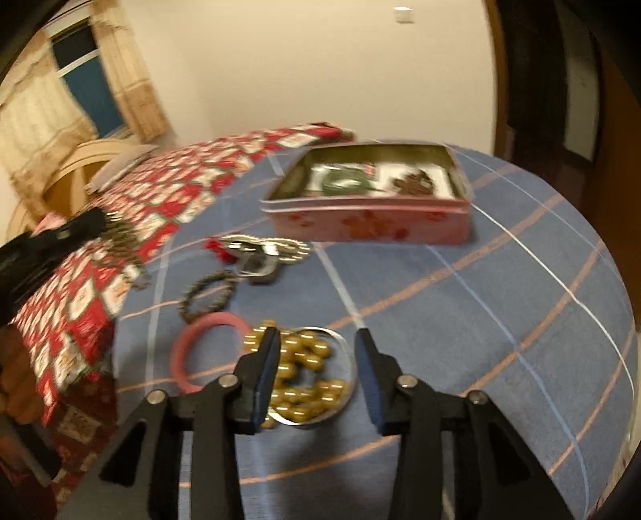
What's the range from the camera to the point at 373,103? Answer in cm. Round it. approximately 114 centimeters
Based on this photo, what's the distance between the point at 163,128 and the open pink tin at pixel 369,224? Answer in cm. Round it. approximately 229 centimeters
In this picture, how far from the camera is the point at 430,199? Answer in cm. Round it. approximately 17 centimeters
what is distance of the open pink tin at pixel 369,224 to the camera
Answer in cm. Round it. approximately 21 centimeters
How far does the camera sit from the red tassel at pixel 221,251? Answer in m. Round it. approximately 0.25 meters
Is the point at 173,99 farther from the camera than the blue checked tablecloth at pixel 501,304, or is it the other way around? the point at 173,99
